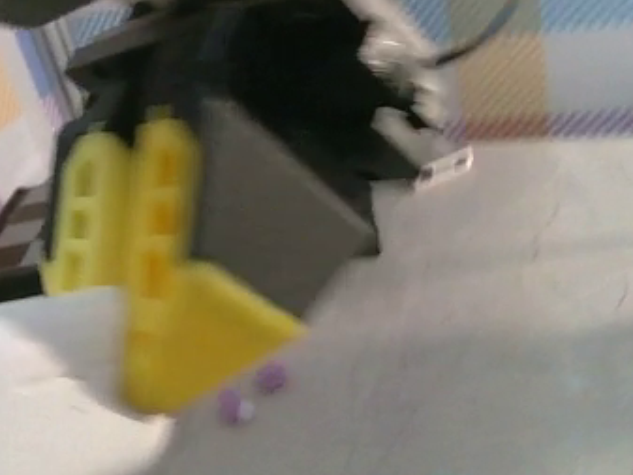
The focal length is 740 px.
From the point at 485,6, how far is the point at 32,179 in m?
0.548

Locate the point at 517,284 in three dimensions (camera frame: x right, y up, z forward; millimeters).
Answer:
(138, -31, 525)

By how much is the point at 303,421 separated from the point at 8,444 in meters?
0.333

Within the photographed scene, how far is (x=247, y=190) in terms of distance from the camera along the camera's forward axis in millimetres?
156

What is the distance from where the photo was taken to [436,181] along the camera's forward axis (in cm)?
66.6

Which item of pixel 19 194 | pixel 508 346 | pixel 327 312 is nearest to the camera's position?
pixel 508 346

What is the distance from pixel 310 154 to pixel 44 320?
0.233ft

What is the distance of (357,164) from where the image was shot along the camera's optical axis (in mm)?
190

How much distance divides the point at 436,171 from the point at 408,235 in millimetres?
89

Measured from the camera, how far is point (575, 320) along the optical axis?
484mm

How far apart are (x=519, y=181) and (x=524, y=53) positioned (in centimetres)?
17.0

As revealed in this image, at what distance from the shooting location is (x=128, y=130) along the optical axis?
17.9 cm

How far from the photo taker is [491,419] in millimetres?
430

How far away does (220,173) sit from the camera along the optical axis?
15.1 cm

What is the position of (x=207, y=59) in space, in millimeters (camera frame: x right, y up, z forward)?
(-24, 39, 156)

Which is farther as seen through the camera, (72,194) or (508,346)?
(508,346)

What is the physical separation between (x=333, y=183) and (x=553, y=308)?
356 mm

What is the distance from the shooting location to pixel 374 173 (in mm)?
192

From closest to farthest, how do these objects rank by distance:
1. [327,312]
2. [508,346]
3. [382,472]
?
[382,472]
[508,346]
[327,312]

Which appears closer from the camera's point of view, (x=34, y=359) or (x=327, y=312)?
(x=34, y=359)

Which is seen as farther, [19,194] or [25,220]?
[19,194]

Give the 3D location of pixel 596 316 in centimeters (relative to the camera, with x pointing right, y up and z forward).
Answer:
(17.6, -4.9, 48.4)

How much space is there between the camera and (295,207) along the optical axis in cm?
16.6
